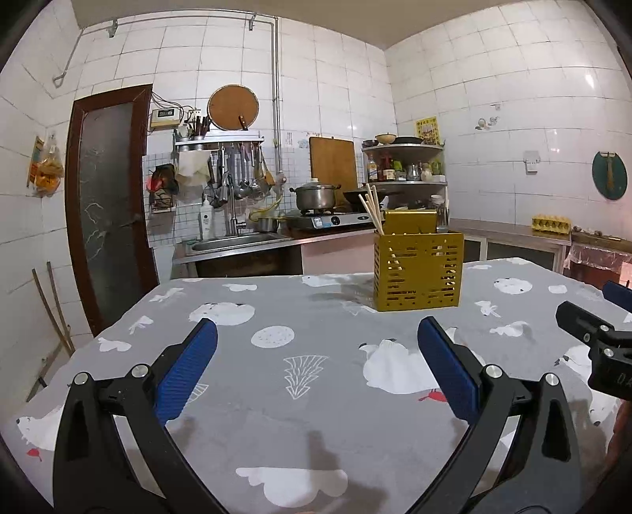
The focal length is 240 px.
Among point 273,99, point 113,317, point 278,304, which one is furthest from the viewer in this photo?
point 273,99

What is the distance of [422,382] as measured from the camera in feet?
0.70

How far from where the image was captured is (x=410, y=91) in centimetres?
194.9

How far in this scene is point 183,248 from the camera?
1157mm

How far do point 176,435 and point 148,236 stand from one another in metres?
1.50

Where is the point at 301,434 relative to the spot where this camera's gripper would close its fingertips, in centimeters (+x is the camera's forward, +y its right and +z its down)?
(3.3, -1.2, 11.9)

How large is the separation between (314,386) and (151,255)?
1.51 m

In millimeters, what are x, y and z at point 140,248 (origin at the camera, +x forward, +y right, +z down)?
(1270, -1126, -23)

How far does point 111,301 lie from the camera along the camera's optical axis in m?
1.21

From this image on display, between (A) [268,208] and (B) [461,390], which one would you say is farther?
(A) [268,208]

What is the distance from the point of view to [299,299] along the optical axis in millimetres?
459

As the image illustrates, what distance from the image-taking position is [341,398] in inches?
8.14

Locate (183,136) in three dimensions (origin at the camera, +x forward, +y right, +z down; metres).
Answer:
(1.231, -0.817, -0.712)

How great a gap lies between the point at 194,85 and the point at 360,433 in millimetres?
1906

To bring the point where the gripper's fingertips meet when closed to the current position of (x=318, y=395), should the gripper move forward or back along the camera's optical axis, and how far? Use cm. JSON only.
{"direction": "forward", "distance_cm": 8.2}

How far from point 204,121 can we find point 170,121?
23.4 cm

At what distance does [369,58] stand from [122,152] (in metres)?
2.44

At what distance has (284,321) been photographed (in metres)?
0.38

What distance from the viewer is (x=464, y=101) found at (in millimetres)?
1507

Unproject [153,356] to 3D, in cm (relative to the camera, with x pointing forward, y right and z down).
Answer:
(25.4, -22.0, 14.1)

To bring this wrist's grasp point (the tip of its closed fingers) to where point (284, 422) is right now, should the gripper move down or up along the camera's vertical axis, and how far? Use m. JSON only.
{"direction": "down", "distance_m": 0.117}

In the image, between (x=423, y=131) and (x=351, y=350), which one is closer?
(x=351, y=350)

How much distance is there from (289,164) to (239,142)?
41.7 cm

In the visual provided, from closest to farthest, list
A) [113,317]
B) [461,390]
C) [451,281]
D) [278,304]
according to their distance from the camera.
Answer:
[461,390] < [451,281] < [278,304] < [113,317]

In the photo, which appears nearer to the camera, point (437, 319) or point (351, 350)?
point (351, 350)

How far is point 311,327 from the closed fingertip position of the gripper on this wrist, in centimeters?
23.8

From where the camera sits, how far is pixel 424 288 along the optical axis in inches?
14.87
